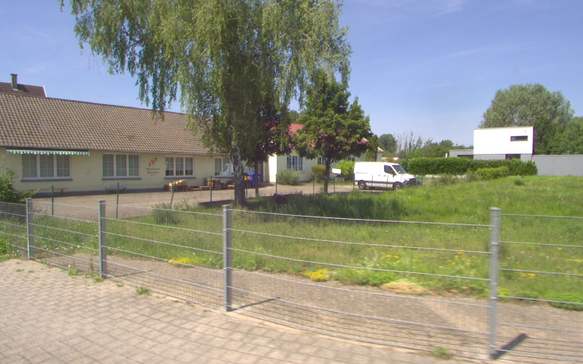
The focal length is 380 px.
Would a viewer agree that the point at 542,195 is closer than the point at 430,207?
No

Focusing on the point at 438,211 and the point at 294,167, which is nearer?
the point at 438,211

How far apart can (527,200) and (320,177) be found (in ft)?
66.8

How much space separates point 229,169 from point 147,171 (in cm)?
771

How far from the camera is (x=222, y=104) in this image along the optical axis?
507 inches

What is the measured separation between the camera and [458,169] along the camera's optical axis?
55.5 m

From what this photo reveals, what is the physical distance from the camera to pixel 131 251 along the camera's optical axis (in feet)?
22.8

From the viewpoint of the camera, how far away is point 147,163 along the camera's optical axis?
2746 cm

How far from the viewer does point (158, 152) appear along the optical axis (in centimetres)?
2739

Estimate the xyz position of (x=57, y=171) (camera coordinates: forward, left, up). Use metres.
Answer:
(23.22, 14.77, 0.65)

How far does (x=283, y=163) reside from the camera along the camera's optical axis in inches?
1506

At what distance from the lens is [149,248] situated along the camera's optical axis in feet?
23.5

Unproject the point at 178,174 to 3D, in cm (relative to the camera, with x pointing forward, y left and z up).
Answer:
(2941, 894, 52)

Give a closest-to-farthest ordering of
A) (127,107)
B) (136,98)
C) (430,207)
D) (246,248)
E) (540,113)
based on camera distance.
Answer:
(246,248)
(136,98)
(430,207)
(127,107)
(540,113)

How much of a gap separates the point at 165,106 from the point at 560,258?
12.6m

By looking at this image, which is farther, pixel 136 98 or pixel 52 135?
pixel 52 135

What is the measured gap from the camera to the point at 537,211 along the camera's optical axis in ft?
56.3

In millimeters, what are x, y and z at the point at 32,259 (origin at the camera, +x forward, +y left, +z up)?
(6779, 4787, -1374)

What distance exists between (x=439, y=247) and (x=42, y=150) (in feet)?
75.3

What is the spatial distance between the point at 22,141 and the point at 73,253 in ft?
60.9

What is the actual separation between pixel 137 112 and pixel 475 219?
26.6 m

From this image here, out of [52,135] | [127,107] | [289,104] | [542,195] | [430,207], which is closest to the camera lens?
[289,104]

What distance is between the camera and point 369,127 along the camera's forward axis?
2458 cm
